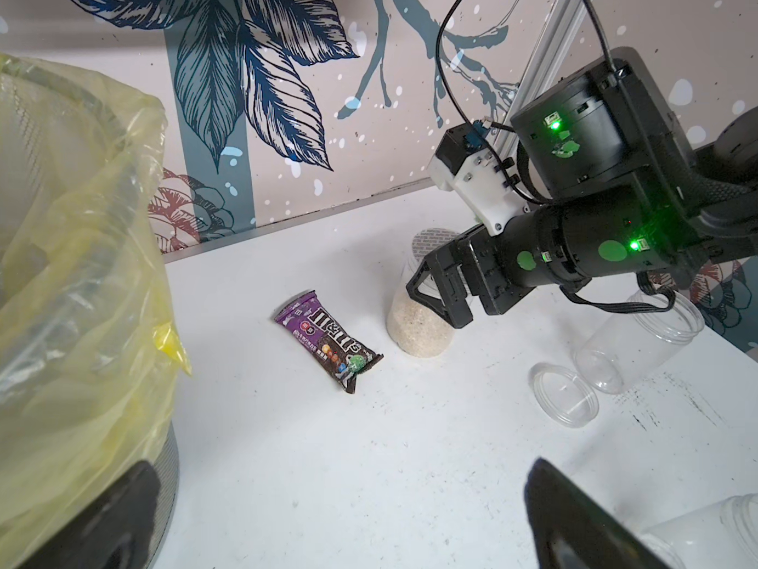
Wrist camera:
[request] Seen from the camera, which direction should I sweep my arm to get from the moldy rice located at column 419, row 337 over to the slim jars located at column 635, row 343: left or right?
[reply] right
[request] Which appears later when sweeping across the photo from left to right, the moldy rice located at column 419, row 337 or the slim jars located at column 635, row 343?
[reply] the slim jars
